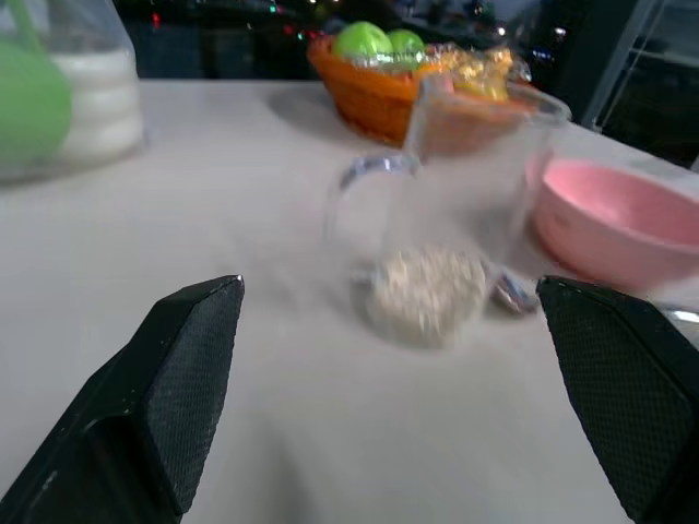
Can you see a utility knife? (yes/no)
No.
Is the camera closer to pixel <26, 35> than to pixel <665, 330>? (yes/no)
No.
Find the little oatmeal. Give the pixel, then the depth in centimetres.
<426, 289>, 21.1 centimeters
